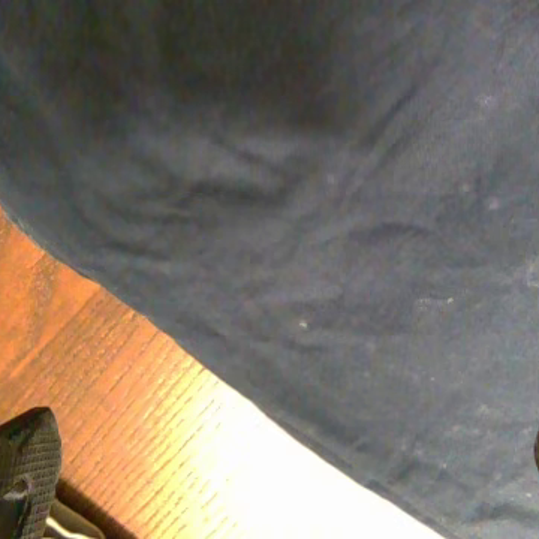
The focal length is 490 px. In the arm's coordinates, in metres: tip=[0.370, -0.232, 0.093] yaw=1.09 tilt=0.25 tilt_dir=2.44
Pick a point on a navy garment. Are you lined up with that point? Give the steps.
Navy garment: at (419, 199)
Where the gripper would land: (281, 311)
Gap right in the picture ~ 0.051 m
Gap up in the picture ~ 0.042 m
Picture right, in the arm's axes = (cos(yaw), sin(yaw)) = (cos(1.09), sin(1.09)) = (0.462, 0.887)
Picture up, in the arm's axes = (-sin(yaw), cos(yaw)) = (-0.887, 0.462)
Move = gap right * picture right + gap up * picture up = 0.051 * (0.462, 0.887) + 0.042 * (-0.887, 0.462) = (-0.014, 0.065) m
Goal = tip + move = (0.370, -0.232) + (-0.014, 0.065) = (0.356, -0.167) m
Distance to move = sqrt((-0.014)**2 + 0.065**2) = 0.066 m
Lined up (within 0.02 m)? 0.066 >= 0.02, so no
